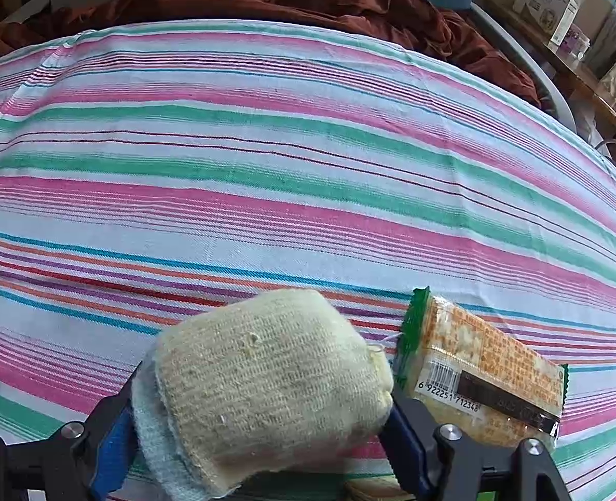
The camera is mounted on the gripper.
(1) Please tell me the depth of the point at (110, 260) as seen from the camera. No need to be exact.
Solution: Approx. 121 millimeters
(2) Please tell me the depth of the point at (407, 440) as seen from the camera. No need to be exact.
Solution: Approx. 75 millimeters
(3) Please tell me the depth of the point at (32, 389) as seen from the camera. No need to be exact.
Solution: Approx. 86 millimeters
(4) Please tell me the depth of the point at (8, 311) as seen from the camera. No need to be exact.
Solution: Approx. 97 millimeters
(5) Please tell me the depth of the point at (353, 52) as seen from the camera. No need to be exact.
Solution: Approx. 237 millimeters
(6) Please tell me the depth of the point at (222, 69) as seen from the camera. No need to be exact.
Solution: Approx. 197 millimeters
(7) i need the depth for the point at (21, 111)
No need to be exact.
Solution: Approx. 163 millimeters
